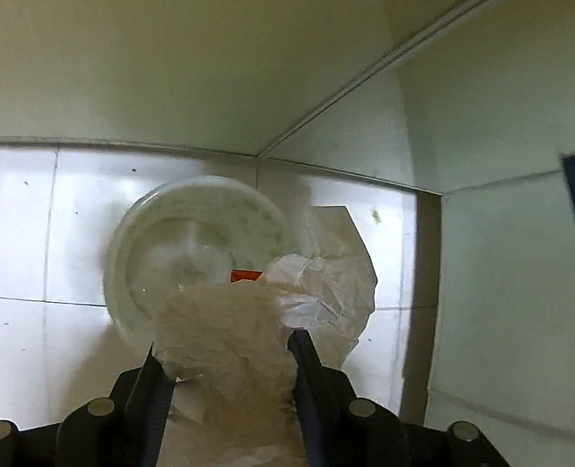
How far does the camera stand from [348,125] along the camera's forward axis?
13.59 inches

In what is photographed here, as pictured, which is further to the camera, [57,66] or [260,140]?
[260,140]

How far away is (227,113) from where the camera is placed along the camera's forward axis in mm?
325

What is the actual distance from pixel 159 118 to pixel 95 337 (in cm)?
29.1

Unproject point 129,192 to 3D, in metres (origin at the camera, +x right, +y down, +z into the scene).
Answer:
(-0.210, -0.058, 0.438)

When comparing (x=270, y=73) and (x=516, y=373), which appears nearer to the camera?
(x=270, y=73)

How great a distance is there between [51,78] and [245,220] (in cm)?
24.6

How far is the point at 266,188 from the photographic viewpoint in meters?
0.518

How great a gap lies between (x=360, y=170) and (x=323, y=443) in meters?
0.477

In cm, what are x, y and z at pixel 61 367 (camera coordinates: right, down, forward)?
(-29.5, 17.7, 37.2)

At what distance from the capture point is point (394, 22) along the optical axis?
0.177 metres

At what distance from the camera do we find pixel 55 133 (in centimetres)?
33.5

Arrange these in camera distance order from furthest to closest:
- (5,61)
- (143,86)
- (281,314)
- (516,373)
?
(516,373)
(143,86)
(5,61)
(281,314)

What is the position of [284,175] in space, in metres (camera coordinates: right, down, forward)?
(-0.003, -0.088, 0.530)

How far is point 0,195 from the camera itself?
356mm

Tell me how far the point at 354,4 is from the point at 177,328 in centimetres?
18.5

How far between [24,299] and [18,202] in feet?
0.433

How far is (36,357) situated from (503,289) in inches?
26.44

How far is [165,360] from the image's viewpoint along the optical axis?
0.091 m

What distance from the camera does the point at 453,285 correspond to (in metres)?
0.551

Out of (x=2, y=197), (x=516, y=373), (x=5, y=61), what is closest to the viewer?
(x=5, y=61)

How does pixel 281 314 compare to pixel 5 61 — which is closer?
pixel 281 314

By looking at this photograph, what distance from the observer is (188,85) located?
0.264m
